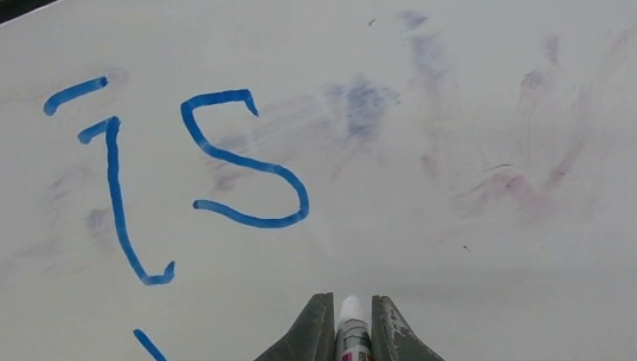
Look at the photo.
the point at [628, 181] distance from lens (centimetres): 20.3
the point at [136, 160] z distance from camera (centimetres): 17.4
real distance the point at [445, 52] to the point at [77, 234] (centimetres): 13.9
